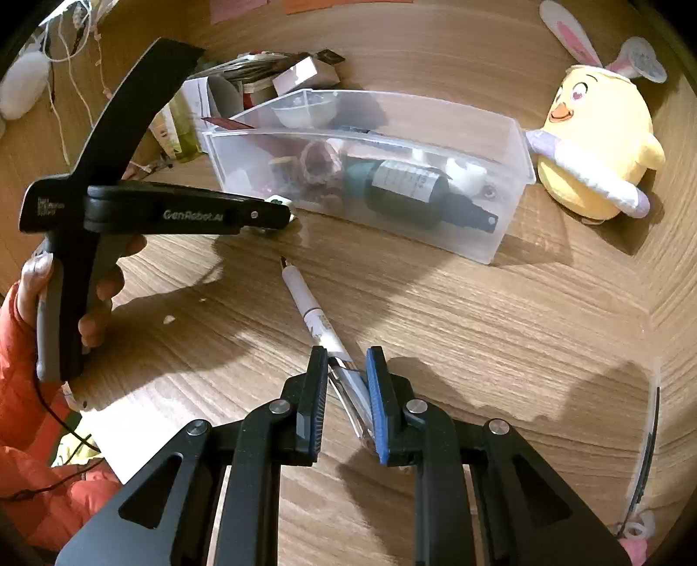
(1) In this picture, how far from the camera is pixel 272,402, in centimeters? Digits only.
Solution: 7.8
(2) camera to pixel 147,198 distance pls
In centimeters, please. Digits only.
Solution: 8.6
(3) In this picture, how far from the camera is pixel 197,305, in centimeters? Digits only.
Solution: 16.6
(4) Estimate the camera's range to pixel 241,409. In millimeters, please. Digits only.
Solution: 121
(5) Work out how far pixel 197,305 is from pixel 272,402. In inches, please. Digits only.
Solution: 4.7
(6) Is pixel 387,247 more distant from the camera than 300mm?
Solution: No.
